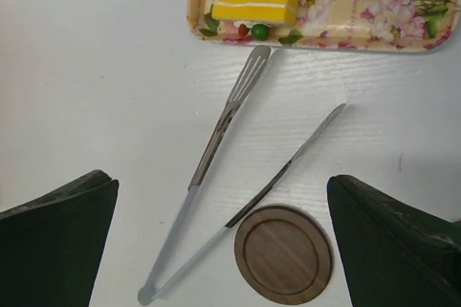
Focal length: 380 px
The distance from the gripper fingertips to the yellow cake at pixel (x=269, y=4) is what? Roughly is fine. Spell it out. Eighteen centimetres.
